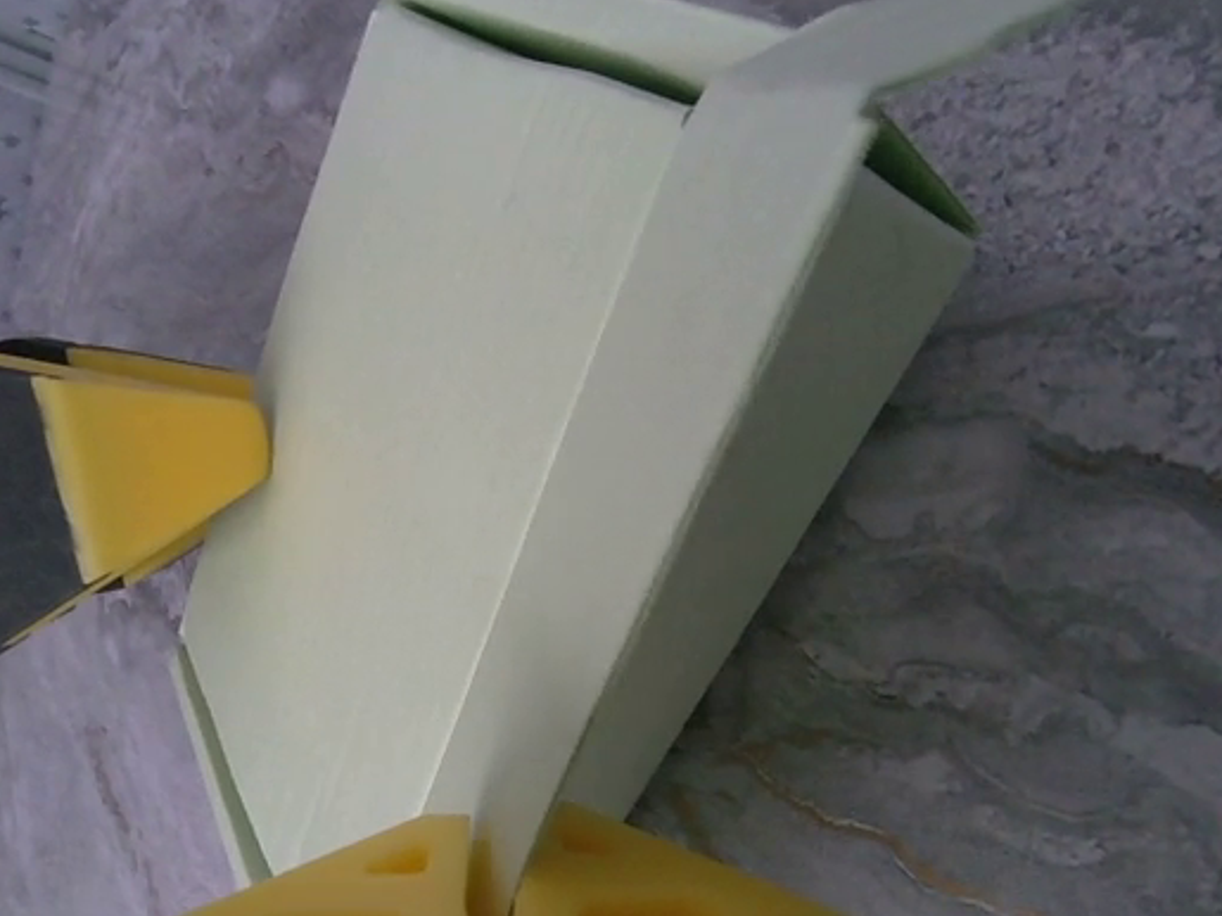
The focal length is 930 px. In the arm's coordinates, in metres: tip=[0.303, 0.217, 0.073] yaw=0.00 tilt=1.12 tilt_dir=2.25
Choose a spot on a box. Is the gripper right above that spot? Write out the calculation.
Box: pixel (520, 333)
Where the gripper would land: (819, 836)
Error right in the picture ≈ 0.007 m (measured parallel to the ground, though from here the point appears left of the landing spot)
Error up in the picture ≈ 0.057 m
Picture right, in the arm's axes = (cos(yaw), sin(yaw)) = (cos(0.00), sin(0.00)) = (1.000, 0.000)
Picture up, in the arm's axes = (-sin(yaw), cos(yaw)) = (0.000, 1.000)
Move = error right * picture right + error up * picture up = 0.007 * (1.000, 0.000) + 0.057 * (0.000, 1.000) = (0.007, 0.057) m
New position = tip + move = (0.303, 0.217) + (0.007, 0.057) = (0.310, 0.274) m
Length of the move = sqrt(0.007^2 + 0.057^2) = 0.057 m
Lined up (within 0.02 m)? 0.057 >= 0.02, so no
